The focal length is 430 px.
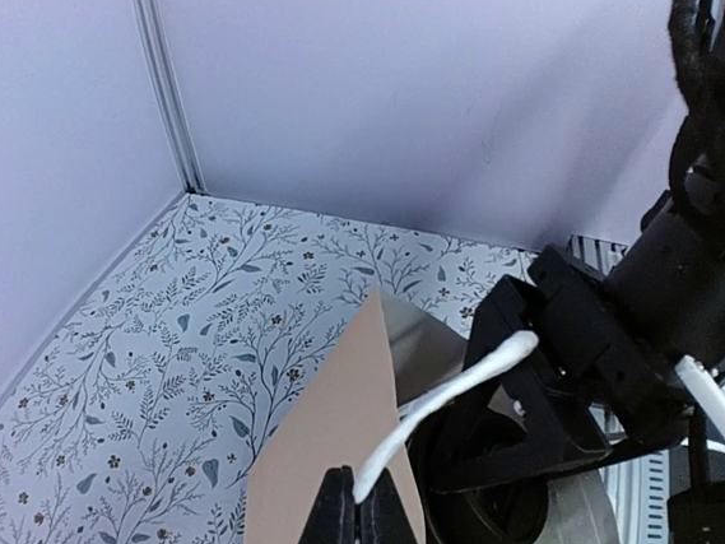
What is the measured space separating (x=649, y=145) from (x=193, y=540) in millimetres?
747

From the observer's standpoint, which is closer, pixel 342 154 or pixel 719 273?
pixel 719 273

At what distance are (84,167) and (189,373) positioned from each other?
1.226 feet

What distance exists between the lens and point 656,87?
453mm

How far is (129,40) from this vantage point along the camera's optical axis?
0.588 metres

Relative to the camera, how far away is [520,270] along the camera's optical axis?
0.610 meters

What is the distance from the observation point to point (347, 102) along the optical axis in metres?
0.628

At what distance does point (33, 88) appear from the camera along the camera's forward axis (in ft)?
1.468

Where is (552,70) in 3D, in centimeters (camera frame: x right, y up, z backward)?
(25.2, 26.5, -49.6)

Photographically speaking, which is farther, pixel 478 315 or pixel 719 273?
pixel 478 315

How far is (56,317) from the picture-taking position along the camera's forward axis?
0.566 meters

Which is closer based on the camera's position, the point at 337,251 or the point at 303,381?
the point at 303,381

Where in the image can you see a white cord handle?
(455, 386)

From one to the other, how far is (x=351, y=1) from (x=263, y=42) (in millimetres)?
160

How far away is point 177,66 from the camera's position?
670mm

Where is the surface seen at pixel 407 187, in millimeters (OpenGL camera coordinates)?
(73, 137, -698)

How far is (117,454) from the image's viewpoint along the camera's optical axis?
1.377 ft

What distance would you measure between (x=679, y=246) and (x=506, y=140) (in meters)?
0.516
